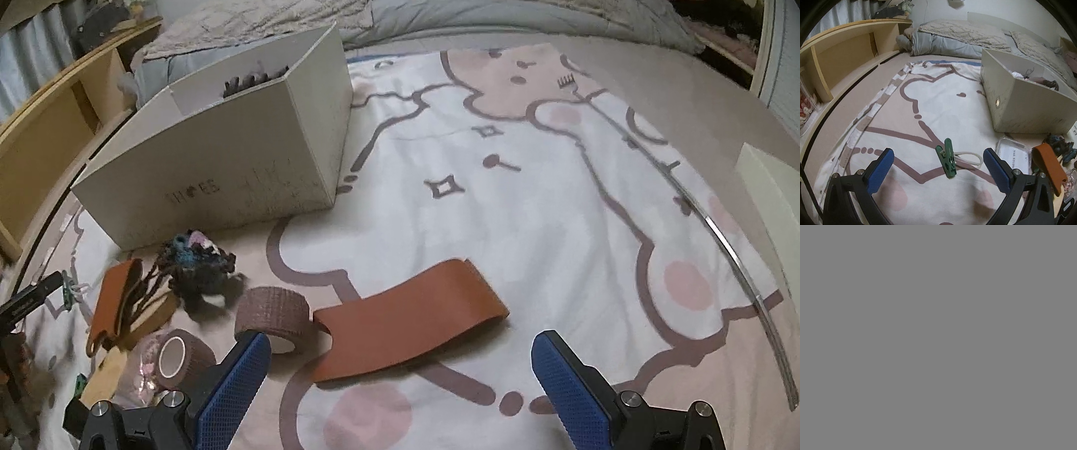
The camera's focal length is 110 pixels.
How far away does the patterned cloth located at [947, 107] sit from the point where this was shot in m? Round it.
0.23
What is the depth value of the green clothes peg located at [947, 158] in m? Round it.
0.13
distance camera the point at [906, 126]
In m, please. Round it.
0.18
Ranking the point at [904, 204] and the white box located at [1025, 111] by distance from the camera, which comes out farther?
white box located at [1025, 111]
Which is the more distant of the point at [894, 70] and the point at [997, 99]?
point at [894, 70]
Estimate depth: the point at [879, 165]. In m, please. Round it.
0.07
